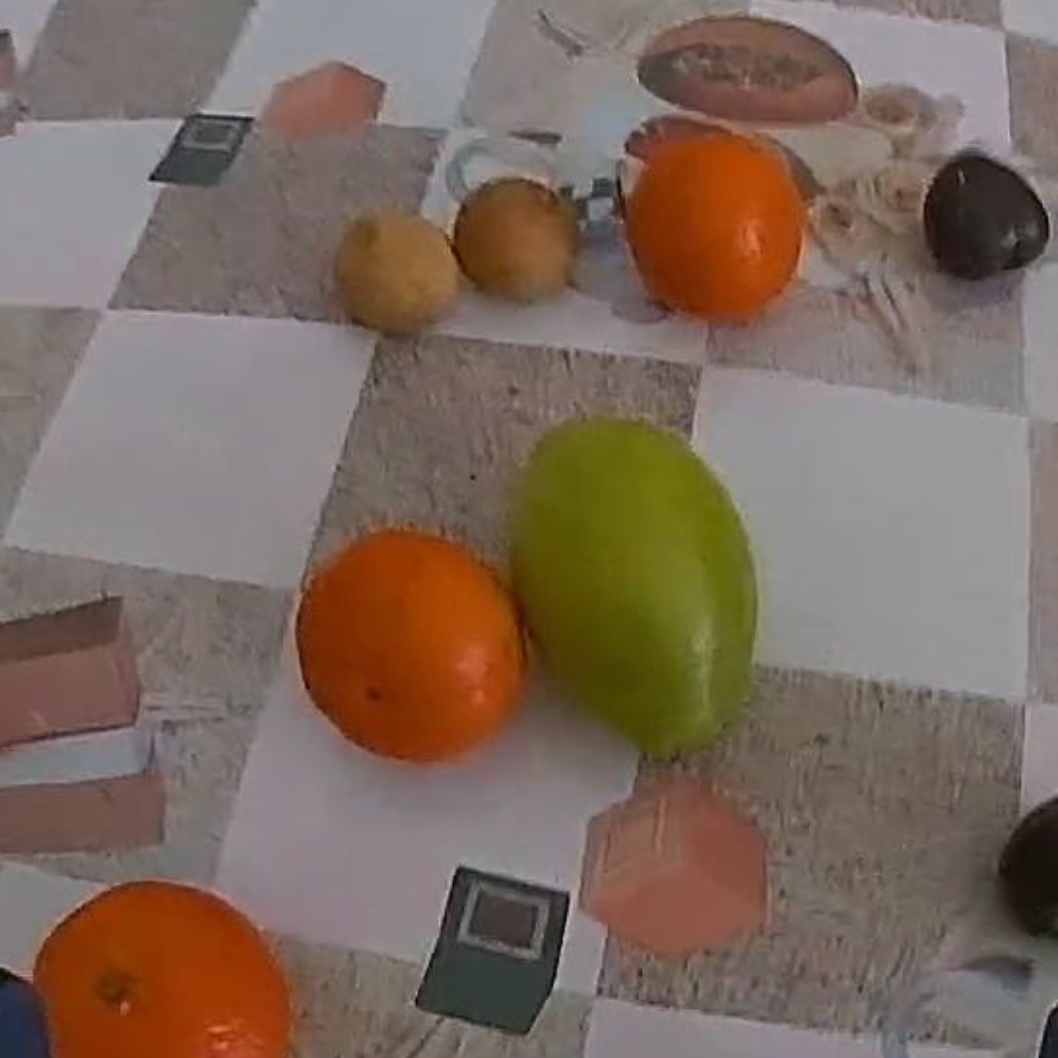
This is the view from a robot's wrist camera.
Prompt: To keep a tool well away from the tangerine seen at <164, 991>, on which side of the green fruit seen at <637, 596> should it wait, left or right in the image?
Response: right

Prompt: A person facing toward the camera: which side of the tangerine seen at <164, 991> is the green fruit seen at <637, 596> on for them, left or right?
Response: left

